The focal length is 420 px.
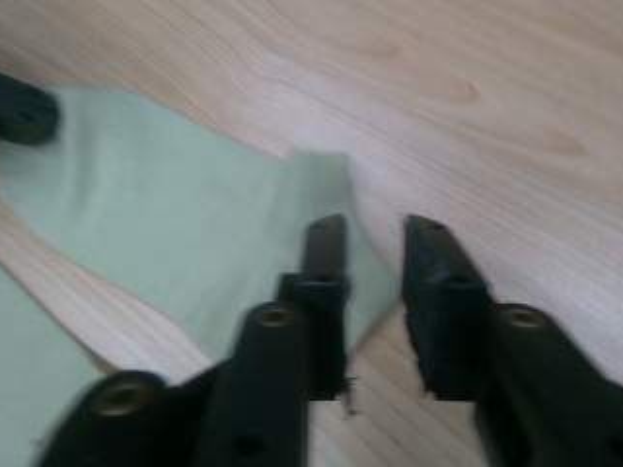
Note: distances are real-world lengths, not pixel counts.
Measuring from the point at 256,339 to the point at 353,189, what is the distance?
12.0 cm

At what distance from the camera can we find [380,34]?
0.201m

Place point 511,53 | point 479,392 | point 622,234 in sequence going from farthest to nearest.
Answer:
1. point 511,53
2. point 622,234
3. point 479,392

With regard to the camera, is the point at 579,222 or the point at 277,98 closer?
the point at 579,222

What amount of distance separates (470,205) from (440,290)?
0.109 meters

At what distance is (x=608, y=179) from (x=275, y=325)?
16.5 cm

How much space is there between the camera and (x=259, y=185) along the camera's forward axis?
0.184 m

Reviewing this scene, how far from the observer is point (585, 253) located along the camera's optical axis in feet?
0.523

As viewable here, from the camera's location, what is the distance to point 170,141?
19.6 centimetres

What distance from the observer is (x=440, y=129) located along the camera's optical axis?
0.599 feet

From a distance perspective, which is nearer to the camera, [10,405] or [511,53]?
[10,405]

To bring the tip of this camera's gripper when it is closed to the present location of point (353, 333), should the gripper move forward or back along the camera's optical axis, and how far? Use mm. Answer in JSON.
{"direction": "forward", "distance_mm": 49}

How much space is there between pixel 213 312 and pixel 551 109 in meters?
0.168

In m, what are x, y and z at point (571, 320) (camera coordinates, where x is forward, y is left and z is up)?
(0.153, -0.097, -0.032)

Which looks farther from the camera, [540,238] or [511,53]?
[511,53]

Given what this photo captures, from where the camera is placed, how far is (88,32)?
22.1 centimetres

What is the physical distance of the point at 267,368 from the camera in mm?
61

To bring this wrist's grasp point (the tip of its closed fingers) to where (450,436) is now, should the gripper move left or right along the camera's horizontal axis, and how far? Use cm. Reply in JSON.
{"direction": "right", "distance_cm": 3.5}

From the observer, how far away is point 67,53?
21.8 cm

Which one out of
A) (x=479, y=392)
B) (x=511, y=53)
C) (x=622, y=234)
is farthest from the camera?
(x=511, y=53)

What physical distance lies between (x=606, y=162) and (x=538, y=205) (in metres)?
0.036

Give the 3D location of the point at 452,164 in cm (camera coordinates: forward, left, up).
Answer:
(17.7, -6.0, 2.9)

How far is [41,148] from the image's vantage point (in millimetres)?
202

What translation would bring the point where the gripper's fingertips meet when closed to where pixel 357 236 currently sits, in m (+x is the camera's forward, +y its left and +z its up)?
(0.060, -0.004, 0.005)

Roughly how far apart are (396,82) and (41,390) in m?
0.194

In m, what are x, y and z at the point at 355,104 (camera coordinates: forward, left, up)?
(0.191, -0.020, 0.059)

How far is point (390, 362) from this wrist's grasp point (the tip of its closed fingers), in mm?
62
